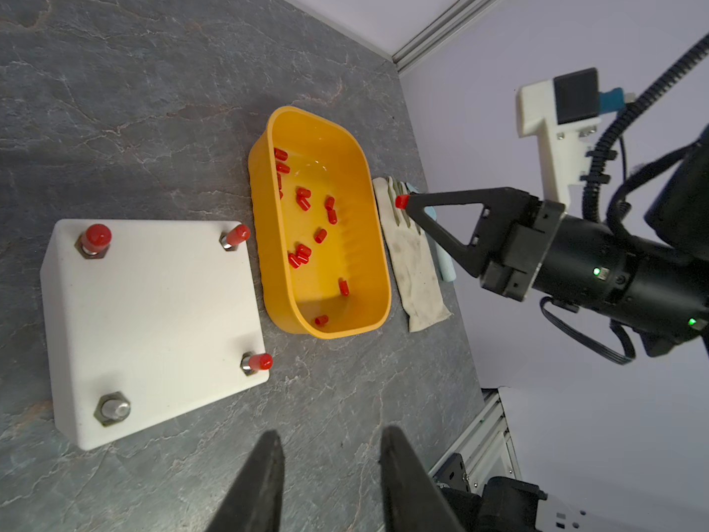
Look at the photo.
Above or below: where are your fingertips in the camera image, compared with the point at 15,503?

above

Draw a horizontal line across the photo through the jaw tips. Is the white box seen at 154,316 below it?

no

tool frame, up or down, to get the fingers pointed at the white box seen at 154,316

down

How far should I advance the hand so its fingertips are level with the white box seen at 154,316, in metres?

0.093m

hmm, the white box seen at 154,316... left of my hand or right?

left

